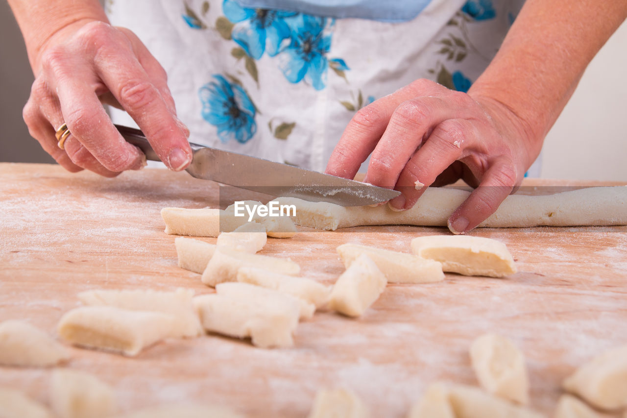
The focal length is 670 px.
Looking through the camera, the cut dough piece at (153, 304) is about 302mm away.
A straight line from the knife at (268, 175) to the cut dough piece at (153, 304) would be 171mm long.
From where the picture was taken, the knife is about 454mm away.
